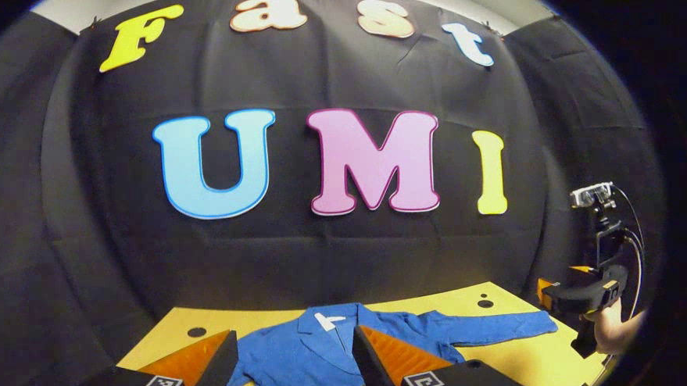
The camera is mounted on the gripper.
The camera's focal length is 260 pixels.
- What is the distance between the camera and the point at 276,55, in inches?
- 24.5 inches.
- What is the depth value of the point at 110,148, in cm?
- 52.1 centimeters.
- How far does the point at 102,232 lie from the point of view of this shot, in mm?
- 525 millimeters.
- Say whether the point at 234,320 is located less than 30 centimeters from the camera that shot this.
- No.
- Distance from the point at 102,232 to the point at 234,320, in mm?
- 568 millimeters.
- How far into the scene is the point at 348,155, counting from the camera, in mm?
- 682 millimeters.
